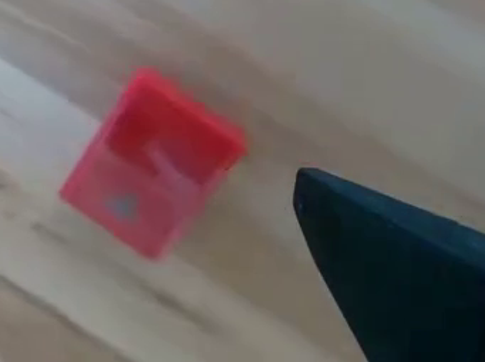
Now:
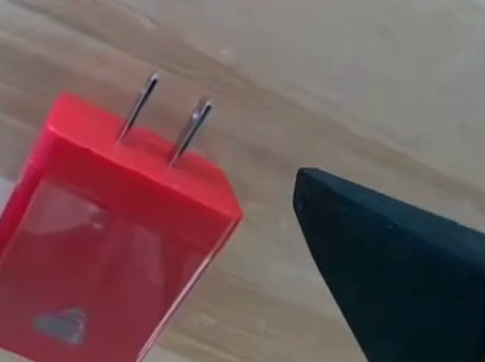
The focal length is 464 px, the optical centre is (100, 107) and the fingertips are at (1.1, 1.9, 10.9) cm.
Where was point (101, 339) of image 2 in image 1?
[145, 218]
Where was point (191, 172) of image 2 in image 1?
[216, 121]
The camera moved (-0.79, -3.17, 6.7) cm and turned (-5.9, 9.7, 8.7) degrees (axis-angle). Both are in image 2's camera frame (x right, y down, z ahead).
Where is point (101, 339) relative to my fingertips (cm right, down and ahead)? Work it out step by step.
Match in image 1: (145, 218)
Lens distortion: small
Without the rotation = (145, 218) rotated by (5.9, -9.7, -8.7) degrees = (79, 166)
Shift in y = 166 − 339 = -173 px
Pixels from centre = 166 − 107 = 59 px
Depth = (focal length × move down − pixels from centre × move ahead) / shift = (464 × (-3.17) − 59 × 6.7) / (-173) = (-1470.88 − 395.3) / (-173) = -1866.18 / (-173) = 10.8 cm
Right of the camera = (x − centre x) × depth / focal length = (101 − 100) × 10.8 / 464 = 0.0 cm
Down from the camera = (y − centre y) × depth / focal length = (339 − 107) × 10.8 / 464 = 5.4 cm
Offset = (right, down, depth) − fingertips = (0.0, 5.4, 10.8) − (1.1, 1.9, 10.9) = (-1.1, 3.5, -0.1) cm
Is that point where the fingertips would close? no
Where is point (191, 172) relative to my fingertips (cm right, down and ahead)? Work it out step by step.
Match in image 1: (216, 121)
Lens distortion: small
Without the rotation = (216, 121) rotated by (5.9, -9.7, -8.7) degrees = (133, 62)
Shift in y = 62 − 172 = -110 px
Pixels from centre = 62 − 107 = -45 px
Depth = (focal length × move down − pixels from centre × move ahead) / shift = (464 × (-3.17) − (-45) × 6.7) / (-110) = (-1470.88 − (-301.5)) / (-110) = -1169.38 / (-110) = 10.6 cm
Right of the camera = (x − centre x) × depth / focal length = (191 − 100) × 10.6 / 464 = 2.1 cm
Down from the camera = (y − centre y) × depth / focal length = (172 − 107) × 10.6 / 464 = 1.5 cm
Offset = (right, down, depth) − fingertips = (2.1, 1.5, 10.6) − (1.1, 1.9, 10.9) = (1.0, -0.4, -0.3) cm
Is that point where the fingertips would close? yes
